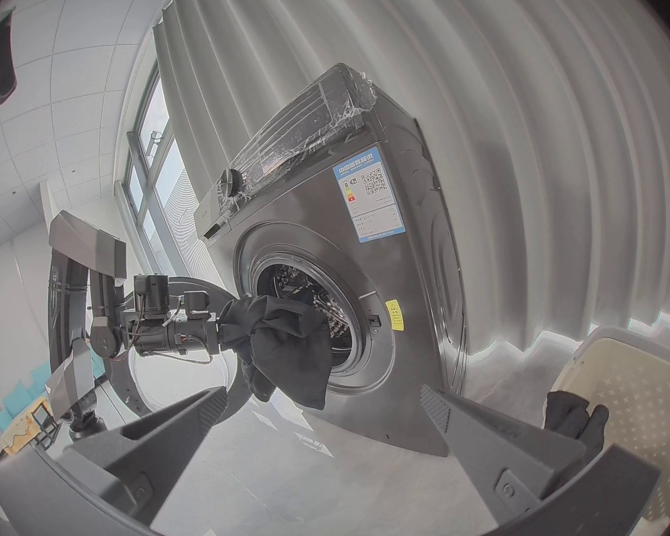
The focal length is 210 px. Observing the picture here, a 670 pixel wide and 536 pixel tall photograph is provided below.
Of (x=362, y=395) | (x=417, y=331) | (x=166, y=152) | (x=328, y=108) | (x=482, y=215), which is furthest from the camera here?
(x=166, y=152)

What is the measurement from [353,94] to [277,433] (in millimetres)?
973

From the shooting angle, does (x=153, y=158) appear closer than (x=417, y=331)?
No

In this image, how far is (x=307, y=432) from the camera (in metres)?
0.619

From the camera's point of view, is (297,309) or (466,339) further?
(466,339)

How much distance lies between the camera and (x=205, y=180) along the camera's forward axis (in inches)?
41.00

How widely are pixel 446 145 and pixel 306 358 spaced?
638mm

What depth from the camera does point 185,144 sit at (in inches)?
39.49

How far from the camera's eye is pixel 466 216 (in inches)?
21.96

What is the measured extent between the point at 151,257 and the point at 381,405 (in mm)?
4146

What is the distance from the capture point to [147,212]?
239.6 centimetres

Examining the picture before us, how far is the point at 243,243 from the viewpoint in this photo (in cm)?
46.1

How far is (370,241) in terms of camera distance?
285mm

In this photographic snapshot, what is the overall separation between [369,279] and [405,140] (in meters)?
0.248

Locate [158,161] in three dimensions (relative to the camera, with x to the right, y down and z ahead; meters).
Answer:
(-1.887, -1.197, 1.711)

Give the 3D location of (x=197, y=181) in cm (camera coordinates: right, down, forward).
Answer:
(-82.0, -53.3, 107.6)

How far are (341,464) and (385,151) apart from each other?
759mm

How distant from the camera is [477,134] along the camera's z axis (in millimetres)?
480

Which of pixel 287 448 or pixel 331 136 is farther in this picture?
pixel 287 448

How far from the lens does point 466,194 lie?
546 millimetres

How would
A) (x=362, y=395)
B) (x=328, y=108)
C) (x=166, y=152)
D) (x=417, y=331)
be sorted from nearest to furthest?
1. (x=328, y=108)
2. (x=417, y=331)
3. (x=362, y=395)
4. (x=166, y=152)

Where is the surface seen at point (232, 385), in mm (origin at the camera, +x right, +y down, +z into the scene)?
(-281, 322, 487)

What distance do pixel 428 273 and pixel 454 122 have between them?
1.773 feet
